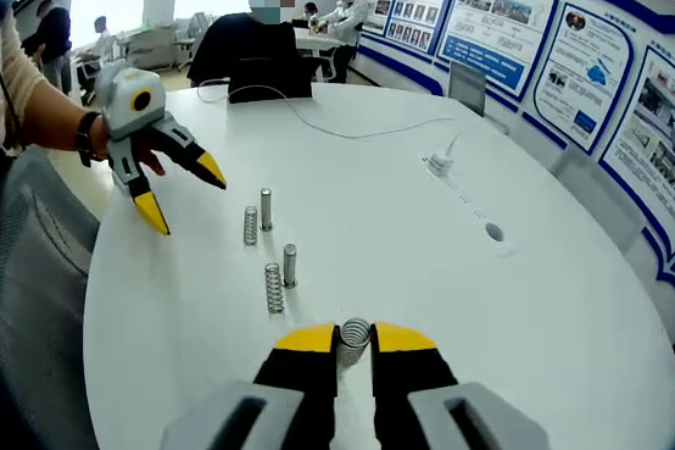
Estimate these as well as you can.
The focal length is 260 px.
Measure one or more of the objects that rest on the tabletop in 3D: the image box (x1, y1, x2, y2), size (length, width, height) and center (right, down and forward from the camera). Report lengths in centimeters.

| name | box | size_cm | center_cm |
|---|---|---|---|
| metal pin | [283, 244, 297, 289] | [1.1, 1.0, 5.7] | [-4.5, 4.3, 24.1] |
| metal pin | [261, 188, 273, 232] | [1.2, 0.6, 5.7] | [-8.2, -1.4, 28.6] |

